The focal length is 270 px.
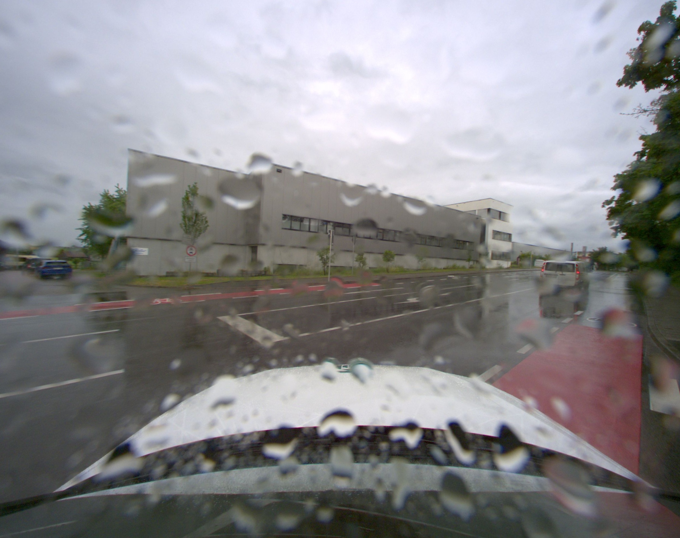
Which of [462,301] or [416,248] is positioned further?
[416,248]

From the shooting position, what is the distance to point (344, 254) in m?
29.6

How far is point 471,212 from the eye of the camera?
163 ft

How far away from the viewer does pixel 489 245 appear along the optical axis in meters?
47.0

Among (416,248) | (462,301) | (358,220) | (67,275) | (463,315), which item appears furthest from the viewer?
(416,248)

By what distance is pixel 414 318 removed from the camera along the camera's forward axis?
7426 mm

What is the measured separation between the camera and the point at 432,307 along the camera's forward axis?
29.4ft

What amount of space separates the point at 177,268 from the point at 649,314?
30381 millimetres

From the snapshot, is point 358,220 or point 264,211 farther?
point 358,220

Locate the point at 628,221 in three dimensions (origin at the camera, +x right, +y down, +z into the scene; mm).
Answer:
(19631, -3171, 17659)

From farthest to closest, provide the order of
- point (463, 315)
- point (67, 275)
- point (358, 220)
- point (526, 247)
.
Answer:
1. point (526, 247)
2. point (358, 220)
3. point (67, 275)
4. point (463, 315)

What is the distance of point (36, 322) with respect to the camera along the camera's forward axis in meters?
6.58

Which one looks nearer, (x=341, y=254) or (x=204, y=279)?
(x=204, y=279)

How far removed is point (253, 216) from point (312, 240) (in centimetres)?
612

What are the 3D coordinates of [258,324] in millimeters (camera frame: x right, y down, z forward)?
(-1939, 1294, 6385)

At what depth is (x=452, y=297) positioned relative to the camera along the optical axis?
11.4 m

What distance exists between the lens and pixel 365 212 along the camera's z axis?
30.7 m

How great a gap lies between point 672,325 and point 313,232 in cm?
2410

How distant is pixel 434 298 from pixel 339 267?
16692mm

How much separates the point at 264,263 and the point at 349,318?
63.0 ft

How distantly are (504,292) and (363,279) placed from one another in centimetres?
847

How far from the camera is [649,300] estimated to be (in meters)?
11.7

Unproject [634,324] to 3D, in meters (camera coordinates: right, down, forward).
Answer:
(8.13, 1.49, 7.23)
